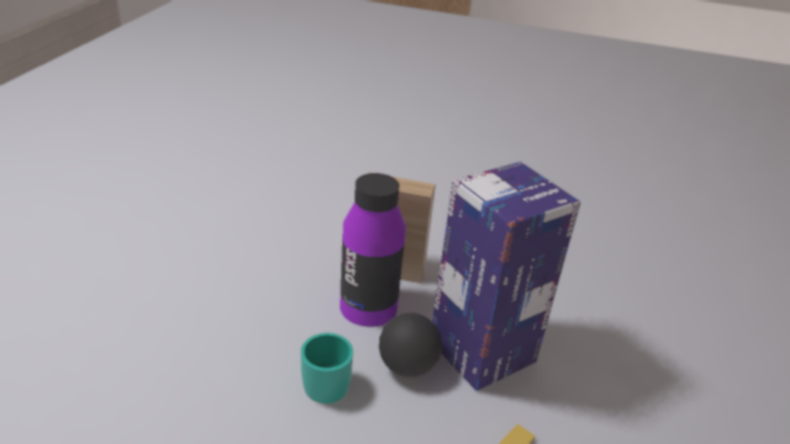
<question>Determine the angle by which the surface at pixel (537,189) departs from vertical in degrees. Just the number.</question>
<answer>90</answer>
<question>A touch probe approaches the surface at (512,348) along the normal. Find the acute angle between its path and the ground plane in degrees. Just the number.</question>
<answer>0</answer>
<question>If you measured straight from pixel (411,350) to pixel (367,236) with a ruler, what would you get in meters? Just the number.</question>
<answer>0.08</answer>
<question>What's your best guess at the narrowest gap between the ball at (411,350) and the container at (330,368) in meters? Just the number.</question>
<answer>0.02</answer>
